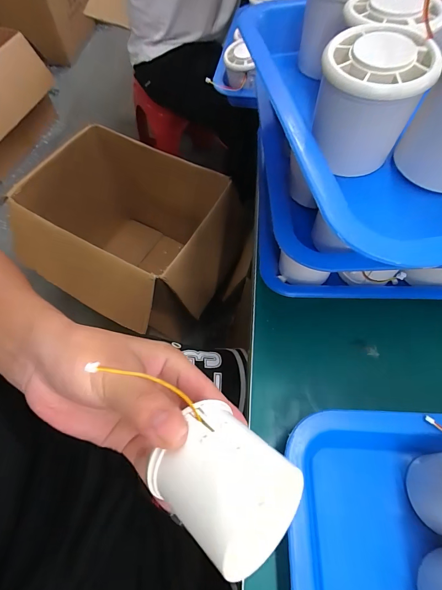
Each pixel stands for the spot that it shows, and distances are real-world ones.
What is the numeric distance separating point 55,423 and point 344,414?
197 mm

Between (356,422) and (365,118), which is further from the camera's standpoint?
(356,422)

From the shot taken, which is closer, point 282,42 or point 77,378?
point 77,378

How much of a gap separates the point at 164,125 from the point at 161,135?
0.230ft

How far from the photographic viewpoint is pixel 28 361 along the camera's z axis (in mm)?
198

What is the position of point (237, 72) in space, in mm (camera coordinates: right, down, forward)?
(20, -290, 409)

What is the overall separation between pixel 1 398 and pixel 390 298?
35.9 centimetres

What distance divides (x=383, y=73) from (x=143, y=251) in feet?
3.744

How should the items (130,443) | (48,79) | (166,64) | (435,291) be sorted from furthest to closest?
(48,79) → (166,64) → (435,291) → (130,443)

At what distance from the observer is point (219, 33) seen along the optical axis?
2.759 ft

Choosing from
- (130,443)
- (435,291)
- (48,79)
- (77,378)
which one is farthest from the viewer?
(48,79)

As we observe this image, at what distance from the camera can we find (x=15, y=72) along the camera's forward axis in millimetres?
1345

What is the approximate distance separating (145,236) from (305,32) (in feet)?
3.475

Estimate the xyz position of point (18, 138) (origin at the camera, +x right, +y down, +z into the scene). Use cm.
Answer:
(-98.8, -75.8, 148.7)

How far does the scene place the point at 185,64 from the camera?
0.854 metres

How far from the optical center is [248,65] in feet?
1.304

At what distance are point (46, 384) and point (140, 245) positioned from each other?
1.097 meters

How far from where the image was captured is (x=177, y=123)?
1013 mm

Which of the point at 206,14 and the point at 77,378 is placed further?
the point at 206,14

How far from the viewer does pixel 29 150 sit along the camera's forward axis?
1497mm

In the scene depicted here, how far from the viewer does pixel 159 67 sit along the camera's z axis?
33.74 inches

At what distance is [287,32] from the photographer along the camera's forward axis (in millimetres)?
266

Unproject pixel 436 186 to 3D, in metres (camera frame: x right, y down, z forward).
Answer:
(0.129, -0.064, 0.190)
